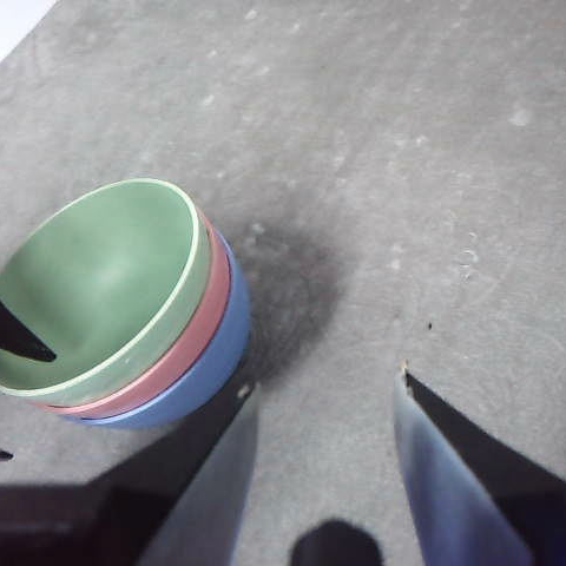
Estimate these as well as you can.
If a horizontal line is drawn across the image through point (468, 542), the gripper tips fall above it.
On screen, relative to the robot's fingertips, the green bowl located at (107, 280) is higher.
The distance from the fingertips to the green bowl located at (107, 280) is 29.4 cm.
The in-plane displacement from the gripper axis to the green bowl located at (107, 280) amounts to 15.6 cm left and 6.5 cm down.
